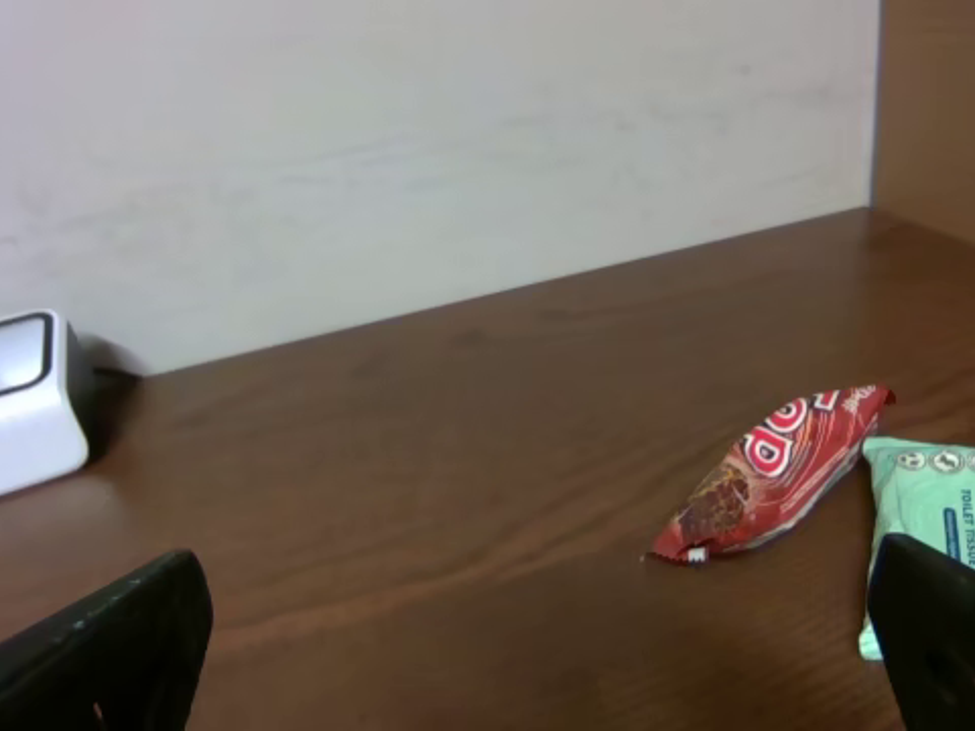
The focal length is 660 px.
1. Two claims: the red snack packet at pixel <774, 468> is to the left of the pale tissue pack, or the red snack packet at pixel <774, 468> is to the right of the pale tissue pack, from the camera's view. Which direction appears in the true claim: right or left?
left
2. If the red snack packet at pixel <774, 468> slides left in the image, does the sideways gap between it and the pale tissue pack get smaller?
no
